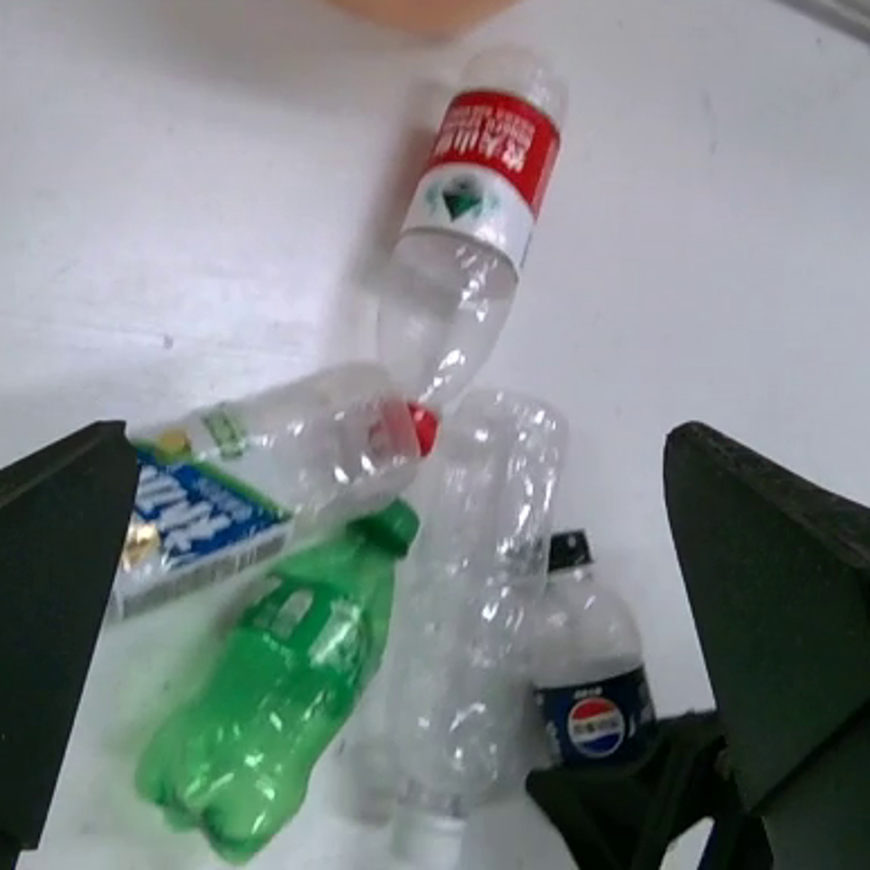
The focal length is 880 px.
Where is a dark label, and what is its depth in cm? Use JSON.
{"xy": [596, 718], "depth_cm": 41.1}
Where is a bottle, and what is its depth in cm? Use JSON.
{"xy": [228, 767], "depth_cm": 32.1}
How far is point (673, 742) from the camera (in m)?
0.370
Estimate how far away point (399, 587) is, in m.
0.429
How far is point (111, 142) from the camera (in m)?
0.395
